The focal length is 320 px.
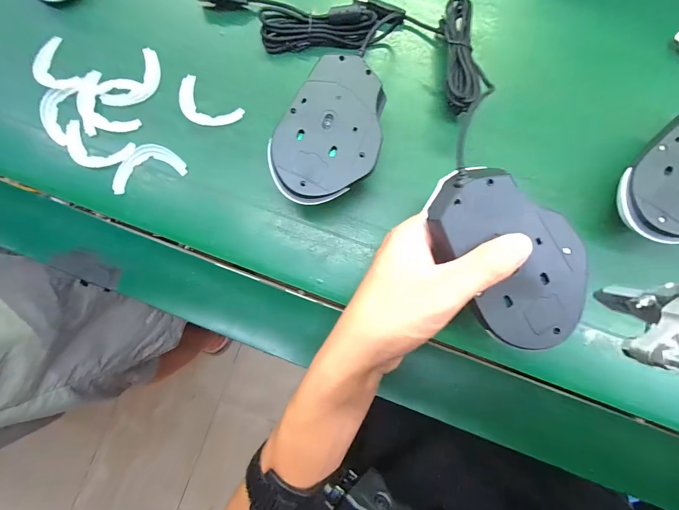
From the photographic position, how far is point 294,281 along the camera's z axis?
0.881 feet

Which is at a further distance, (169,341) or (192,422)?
(192,422)

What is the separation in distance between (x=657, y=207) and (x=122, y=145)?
424 millimetres

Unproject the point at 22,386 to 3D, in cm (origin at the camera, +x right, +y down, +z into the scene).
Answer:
(-34.4, 14.2, 35.2)

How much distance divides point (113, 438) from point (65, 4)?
4.248 feet

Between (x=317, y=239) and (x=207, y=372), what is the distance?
1.073 metres

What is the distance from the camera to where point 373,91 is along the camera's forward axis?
24.8 centimetres

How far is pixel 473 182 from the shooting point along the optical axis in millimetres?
188

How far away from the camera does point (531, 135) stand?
283 millimetres

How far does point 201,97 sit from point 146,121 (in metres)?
0.055

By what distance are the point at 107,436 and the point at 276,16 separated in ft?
4.566

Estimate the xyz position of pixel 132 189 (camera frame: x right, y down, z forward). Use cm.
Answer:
(-18.6, -5.9, 29.2)

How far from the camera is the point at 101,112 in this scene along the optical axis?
11.86 inches

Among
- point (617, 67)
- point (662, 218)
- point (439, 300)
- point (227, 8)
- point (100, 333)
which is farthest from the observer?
point (100, 333)

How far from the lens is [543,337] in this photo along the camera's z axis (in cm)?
19.8

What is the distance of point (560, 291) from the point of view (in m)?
0.197

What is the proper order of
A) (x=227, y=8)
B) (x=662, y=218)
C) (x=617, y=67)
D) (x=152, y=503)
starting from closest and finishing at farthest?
(x=662, y=218) < (x=617, y=67) < (x=227, y=8) < (x=152, y=503)

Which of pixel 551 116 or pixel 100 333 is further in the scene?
pixel 100 333

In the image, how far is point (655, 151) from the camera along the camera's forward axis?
232mm

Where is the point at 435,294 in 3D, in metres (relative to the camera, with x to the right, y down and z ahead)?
(0.054, 0.023, 0.183)

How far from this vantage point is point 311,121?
0.786 ft

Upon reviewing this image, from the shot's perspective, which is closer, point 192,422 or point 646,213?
point 646,213

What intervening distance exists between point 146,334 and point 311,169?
462 millimetres
